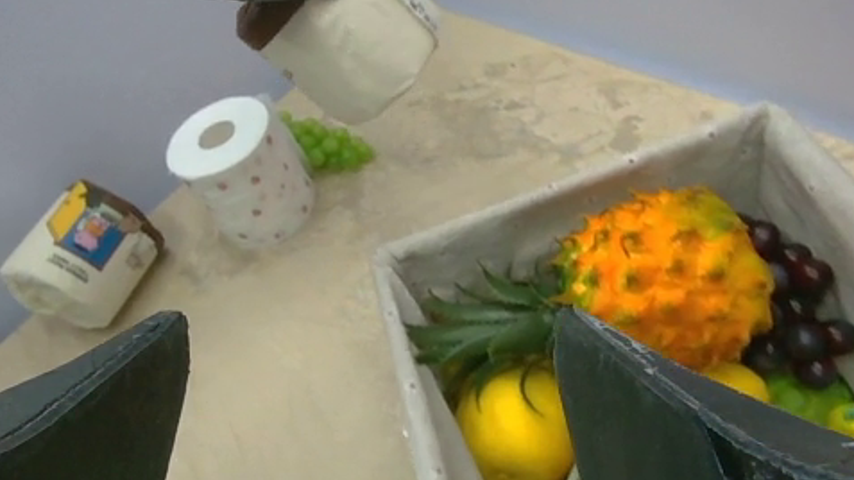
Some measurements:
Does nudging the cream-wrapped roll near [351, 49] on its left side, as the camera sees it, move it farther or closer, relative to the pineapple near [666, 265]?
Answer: Closer.
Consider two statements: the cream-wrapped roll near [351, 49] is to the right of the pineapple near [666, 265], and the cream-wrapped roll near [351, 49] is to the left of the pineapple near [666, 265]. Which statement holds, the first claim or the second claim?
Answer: The second claim.
